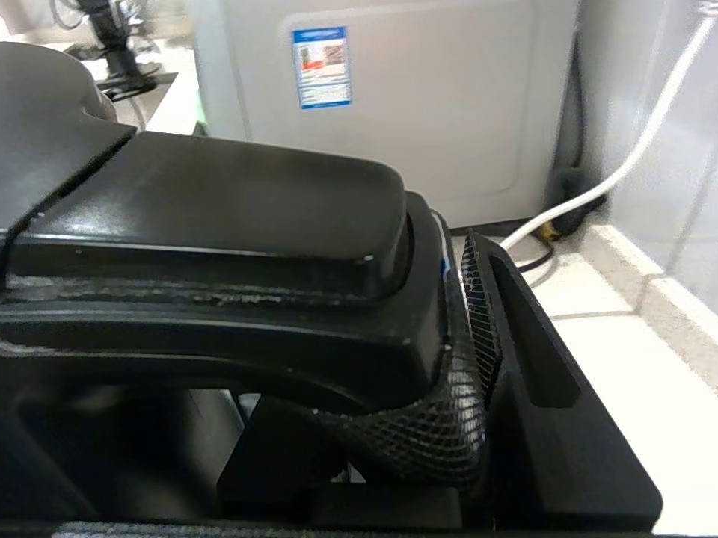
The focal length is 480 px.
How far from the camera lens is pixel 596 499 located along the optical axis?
0.060 metres

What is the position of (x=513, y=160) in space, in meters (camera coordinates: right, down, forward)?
(0.164, -0.115, 0.510)

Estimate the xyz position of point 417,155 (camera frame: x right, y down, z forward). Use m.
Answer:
(0.060, -0.113, 0.489)

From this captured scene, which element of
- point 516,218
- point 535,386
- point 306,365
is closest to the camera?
point 306,365

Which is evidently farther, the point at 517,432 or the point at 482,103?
the point at 482,103

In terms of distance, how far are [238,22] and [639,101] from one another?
0.357 metres

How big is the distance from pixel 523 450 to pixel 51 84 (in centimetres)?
9.6

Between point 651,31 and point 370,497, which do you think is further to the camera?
point 651,31

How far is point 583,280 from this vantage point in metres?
0.490

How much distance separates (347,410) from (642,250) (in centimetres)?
47.6

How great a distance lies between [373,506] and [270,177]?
0.158 feet

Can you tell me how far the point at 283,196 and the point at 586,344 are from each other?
16.65 inches

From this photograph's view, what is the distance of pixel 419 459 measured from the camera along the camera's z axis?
2.57 inches

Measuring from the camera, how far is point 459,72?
1.469 feet

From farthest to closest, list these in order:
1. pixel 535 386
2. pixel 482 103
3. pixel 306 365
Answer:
pixel 482 103 → pixel 535 386 → pixel 306 365

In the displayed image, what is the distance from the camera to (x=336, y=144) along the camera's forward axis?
46.8 centimetres

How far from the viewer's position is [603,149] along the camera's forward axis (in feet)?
1.600

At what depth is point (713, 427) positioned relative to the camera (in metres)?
0.343

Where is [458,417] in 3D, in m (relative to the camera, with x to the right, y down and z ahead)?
(0.013, 0.020, 0.064)

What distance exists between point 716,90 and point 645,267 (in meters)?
0.159

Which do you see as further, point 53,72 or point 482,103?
point 482,103

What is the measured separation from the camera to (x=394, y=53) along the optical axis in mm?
429

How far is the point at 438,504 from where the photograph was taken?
64 millimetres
